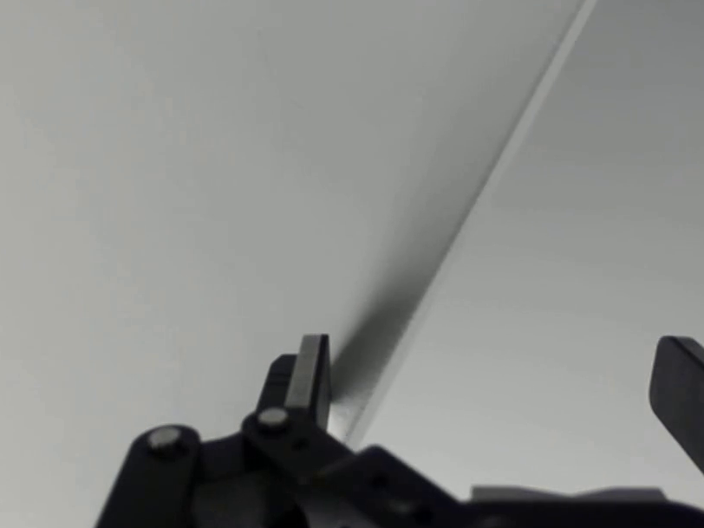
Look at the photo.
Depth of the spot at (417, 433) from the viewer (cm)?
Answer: Approximately 63.6 centimeters.
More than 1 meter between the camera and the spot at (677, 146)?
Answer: nope
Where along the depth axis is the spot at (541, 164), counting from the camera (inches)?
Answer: Its depth is about 25.4 inches.
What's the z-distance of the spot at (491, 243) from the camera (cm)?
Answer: Somewhere near 63.9 centimeters.
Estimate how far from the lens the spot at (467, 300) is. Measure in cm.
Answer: Roughly 63.7 centimeters.
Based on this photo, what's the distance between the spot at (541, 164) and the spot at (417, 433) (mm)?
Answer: My estimate is 324 millimeters.
